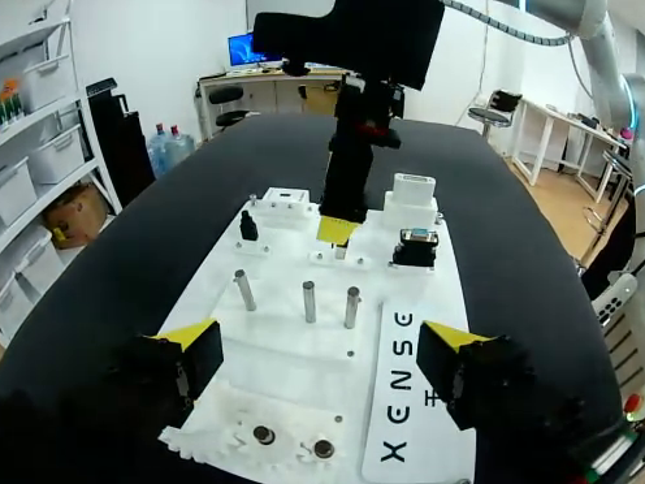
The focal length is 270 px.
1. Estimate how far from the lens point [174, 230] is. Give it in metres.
Roughly 0.316 m.
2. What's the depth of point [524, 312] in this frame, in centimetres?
Roughly 20.5 cm.
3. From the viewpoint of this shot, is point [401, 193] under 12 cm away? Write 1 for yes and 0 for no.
0
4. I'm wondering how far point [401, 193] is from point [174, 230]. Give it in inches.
Roughly 11.0 in.
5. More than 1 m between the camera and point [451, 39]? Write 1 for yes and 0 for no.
1
